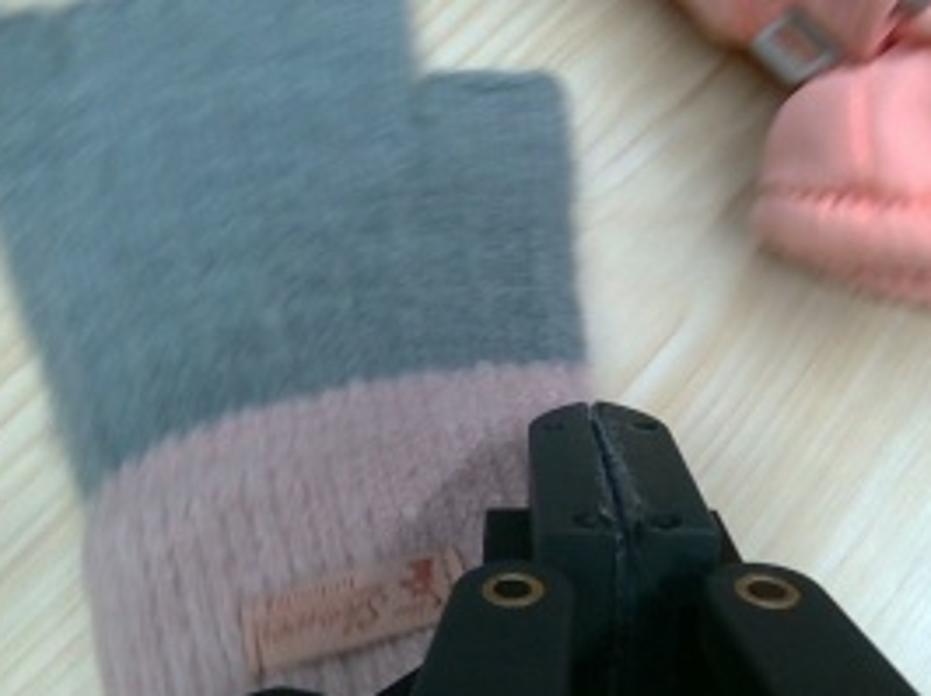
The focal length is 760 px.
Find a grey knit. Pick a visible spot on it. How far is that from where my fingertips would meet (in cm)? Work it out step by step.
Where the fingertips would meet: pixel (594, 463), depth ≈ 11.2 cm
Grey knit: pixel (285, 215), depth ≈ 14.5 cm
Forward = object depth - fingertip depth = 14.5 - 11.2 = 3.3 cm
Right of the fingertips ≈ -5.6 cm
Down from the fingertips ≈ -4.6 cm
Straight-line distance = √(forward² + right² + down²) = √(3.3² + (-5.6)² + (-4.6)²) = 8.0 cm
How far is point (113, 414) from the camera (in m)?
0.132
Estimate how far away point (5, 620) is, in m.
0.122
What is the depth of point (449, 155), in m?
0.149
